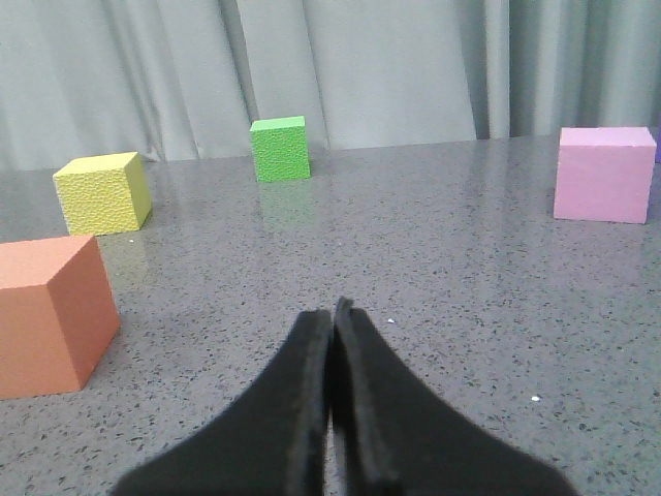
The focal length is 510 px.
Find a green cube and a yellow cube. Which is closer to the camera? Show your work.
Green cube: pixel (279, 138), depth ≈ 55.3 cm
Yellow cube: pixel (101, 190), depth ≈ 44.6 cm
Depths: 44.6 < 55.3
Closer: yellow cube
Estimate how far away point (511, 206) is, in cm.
43.7
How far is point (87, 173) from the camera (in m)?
0.439
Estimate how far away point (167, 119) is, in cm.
70.4
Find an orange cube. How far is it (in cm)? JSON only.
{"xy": [58, 312], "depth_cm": 24.3}
